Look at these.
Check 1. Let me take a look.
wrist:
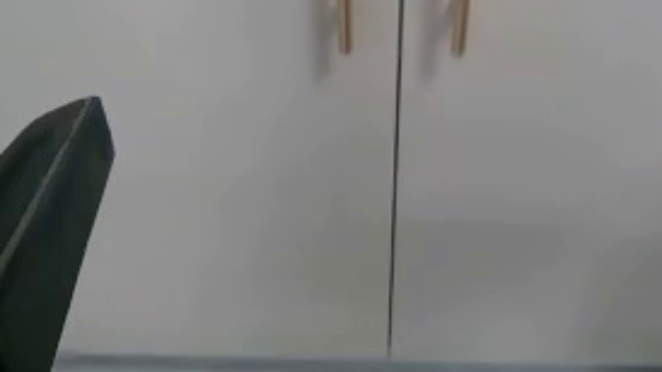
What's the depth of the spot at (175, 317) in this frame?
~89.9 cm
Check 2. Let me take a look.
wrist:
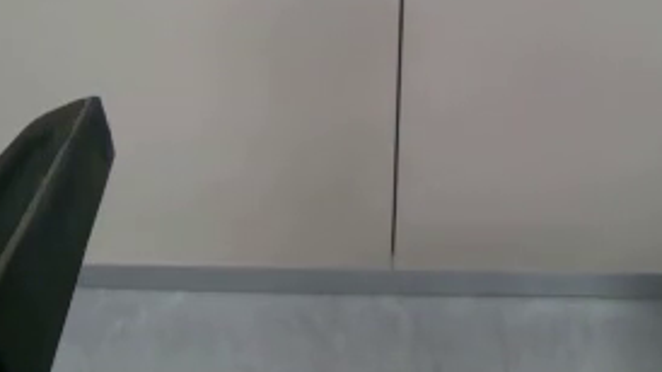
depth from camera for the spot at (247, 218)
~76.6 cm
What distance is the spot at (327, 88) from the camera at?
~64.1 cm
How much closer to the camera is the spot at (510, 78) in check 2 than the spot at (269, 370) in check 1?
45.6 cm
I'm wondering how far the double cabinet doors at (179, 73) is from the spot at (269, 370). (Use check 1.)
~56.1 cm
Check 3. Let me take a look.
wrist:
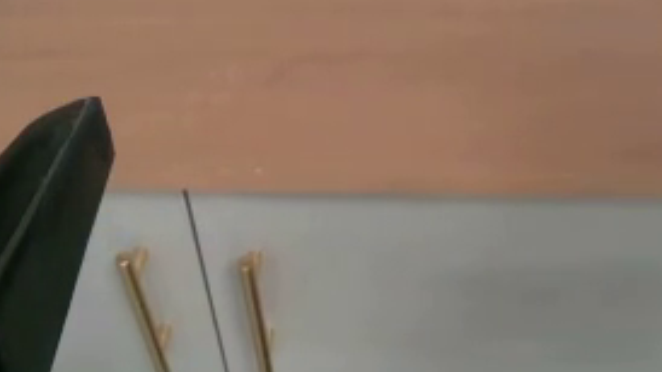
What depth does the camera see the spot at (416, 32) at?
~56.9 cm
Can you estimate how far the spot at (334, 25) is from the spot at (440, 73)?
~9.6 cm
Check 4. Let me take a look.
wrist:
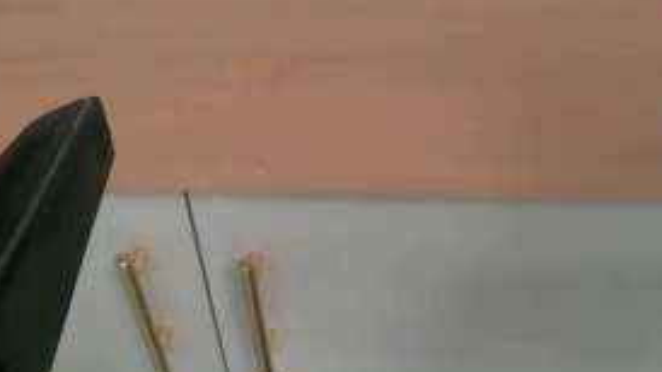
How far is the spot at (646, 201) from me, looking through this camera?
~47.0 cm
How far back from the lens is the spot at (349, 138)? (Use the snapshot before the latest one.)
~48.9 cm
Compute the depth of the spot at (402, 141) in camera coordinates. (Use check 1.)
~67.7 cm
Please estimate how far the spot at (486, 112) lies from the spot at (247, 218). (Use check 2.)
~25.7 cm
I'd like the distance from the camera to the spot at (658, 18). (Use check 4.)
~57.7 cm
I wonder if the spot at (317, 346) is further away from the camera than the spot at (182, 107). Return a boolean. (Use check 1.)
true
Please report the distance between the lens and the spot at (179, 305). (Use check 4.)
~59.5 cm
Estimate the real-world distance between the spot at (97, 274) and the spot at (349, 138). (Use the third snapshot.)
~21.1 cm
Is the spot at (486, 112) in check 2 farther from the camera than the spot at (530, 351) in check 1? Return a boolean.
false
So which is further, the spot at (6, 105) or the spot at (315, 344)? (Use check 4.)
the spot at (315, 344)
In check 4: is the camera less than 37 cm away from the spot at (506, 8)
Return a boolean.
false
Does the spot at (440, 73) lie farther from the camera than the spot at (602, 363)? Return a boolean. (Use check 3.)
false
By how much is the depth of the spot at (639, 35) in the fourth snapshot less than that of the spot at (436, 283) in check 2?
37.1 cm
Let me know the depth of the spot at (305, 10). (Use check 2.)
~58.6 cm
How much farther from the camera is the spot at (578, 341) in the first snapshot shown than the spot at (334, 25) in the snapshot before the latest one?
31.7 cm
